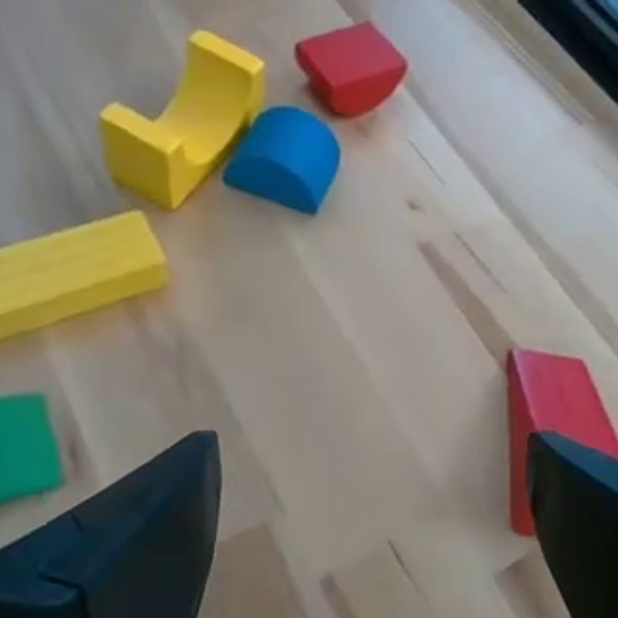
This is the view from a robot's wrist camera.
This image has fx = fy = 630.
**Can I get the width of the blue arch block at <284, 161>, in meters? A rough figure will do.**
0.04 meters

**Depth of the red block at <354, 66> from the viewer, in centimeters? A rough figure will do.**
25 centimeters

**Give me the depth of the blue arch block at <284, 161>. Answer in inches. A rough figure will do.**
9 inches

